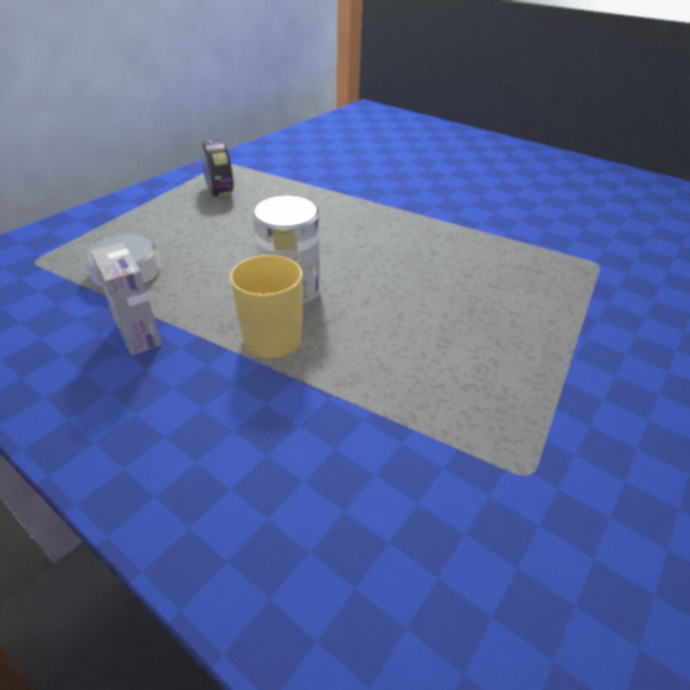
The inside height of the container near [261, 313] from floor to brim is 8.1 centimeters.
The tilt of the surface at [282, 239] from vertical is 0°.
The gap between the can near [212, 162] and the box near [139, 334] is 28.1 centimeters.
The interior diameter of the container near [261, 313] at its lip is 6.9 centimeters.
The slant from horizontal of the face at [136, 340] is 89°.
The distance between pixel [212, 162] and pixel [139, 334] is 35.3 centimeters.
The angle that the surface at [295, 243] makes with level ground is 90°.
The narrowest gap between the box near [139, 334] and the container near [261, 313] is 8.4 centimeters.
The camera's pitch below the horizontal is 42°.
